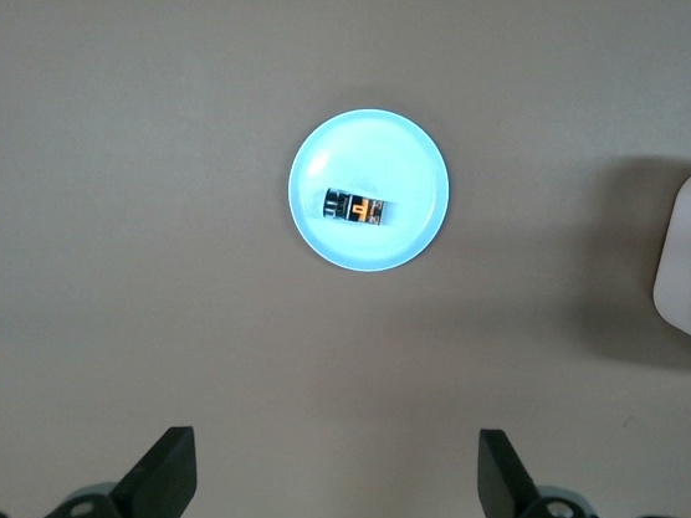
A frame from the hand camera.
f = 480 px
**Question:** Compute the depth of the plate seen at (x=388, y=144) in camera coordinates.
**Answer:** It's roughly 0.564 meters from the lens.

**Question:** What is the distance between the camera and the spot at pixel (x=482, y=124)?
**Answer:** Its depth is about 0.563 meters.

**Question:** Where along the depth axis is the spot at pixel (x=37, y=224), counting from the camera?
**Answer:** Maybe 0.602 meters.

